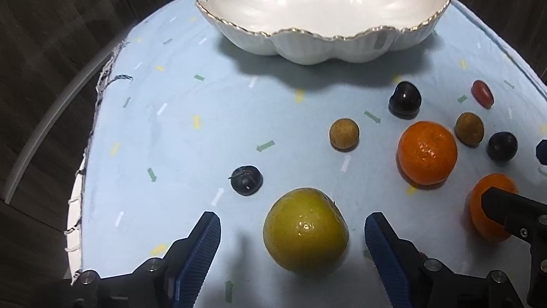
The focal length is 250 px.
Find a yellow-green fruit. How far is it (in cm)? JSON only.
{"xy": [307, 233], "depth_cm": 11.4}
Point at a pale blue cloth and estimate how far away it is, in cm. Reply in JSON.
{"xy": [180, 119], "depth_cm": 21.5}
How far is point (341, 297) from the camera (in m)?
0.13
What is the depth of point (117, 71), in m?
0.27
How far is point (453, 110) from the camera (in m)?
0.19
